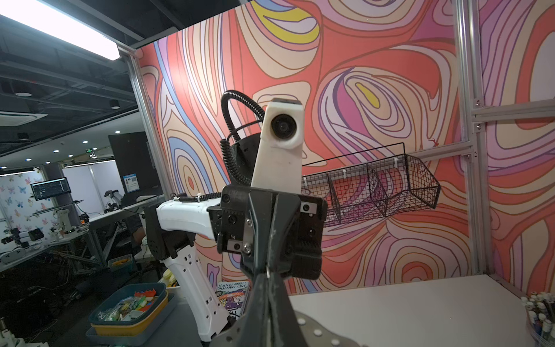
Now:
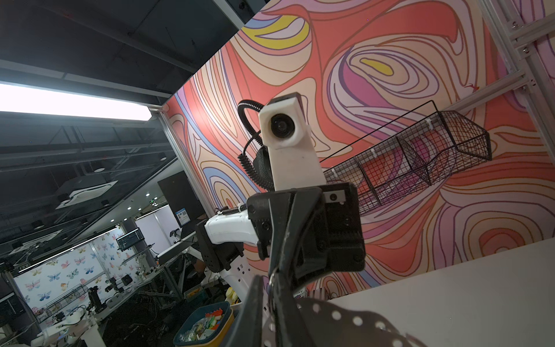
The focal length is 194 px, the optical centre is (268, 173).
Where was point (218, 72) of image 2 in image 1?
[213, 38]
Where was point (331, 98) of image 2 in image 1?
[321, 109]
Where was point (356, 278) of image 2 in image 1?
[298, 282]
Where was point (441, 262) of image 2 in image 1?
[370, 281]
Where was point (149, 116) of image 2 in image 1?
[117, 56]
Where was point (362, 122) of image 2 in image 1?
[342, 142]
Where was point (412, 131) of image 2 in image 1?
[380, 164]
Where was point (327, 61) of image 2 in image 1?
[327, 72]
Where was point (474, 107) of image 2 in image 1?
[430, 160]
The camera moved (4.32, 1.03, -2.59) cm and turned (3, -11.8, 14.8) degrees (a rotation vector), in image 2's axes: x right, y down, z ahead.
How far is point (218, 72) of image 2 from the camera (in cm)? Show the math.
In image 1: (213, 38)
Lens distortion: small, but non-square pixels can throw off triangulation
Depth by eye: about 73.8 cm
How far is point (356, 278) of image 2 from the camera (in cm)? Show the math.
In image 1: (298, 282)
Lens distortion: small, but non-square pixels can throw off triangulation
Depth by eye: about 71.0 cm
